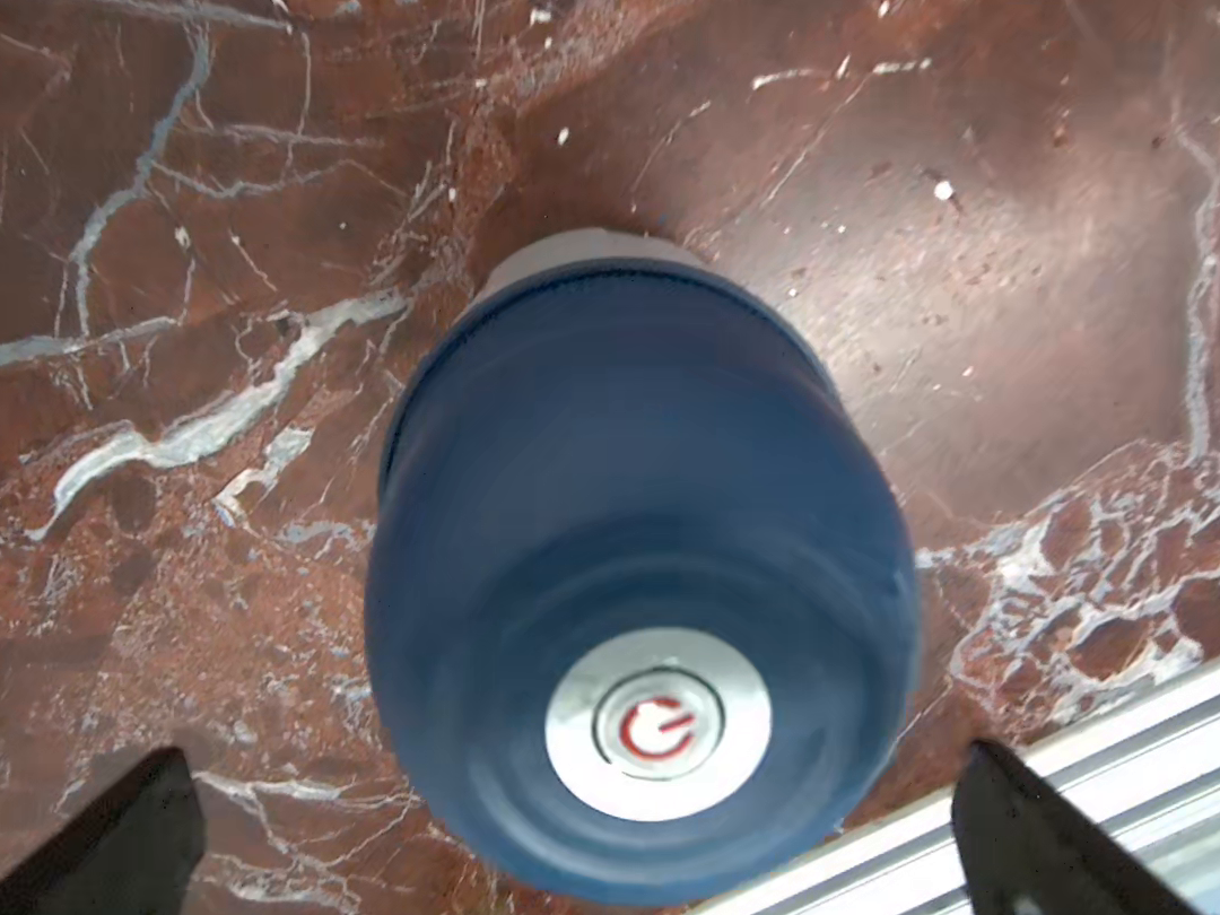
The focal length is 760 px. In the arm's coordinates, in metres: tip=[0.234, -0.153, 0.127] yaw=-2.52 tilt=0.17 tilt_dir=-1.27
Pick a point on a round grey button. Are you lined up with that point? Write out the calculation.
Round grey button: at (653, 726)
Where the gripper would land: (564, 756)
Error right in the image ≈ 0.012 m
Error up in the image ≈ 0.003 m
Image right, in the arm's axes = (cos(yaw), sin(yaw)) = (cos(-2.52), sin(-2.52)) = (-0.813, -0.582)
Image up, in the arm's axes = (-sin(yaw), cos(yaw)) = (0.582, -0.813)
Move = error right * image right + error up * image up = 0.012 * (-0.813, -0.582) + 0.003 * (0.582, -0.813) = (-0.008, -0.009) m
Target = tip + move = (0.234, -0.153) + (-0.008, -0.009) = (0.226, -0.162) m
Length of the move = sqrt((-0.008)^2 + (-0.009)^2) = 0.012 m
Lined up (within 0.02 m)? 0.012 < 0.02, so yes
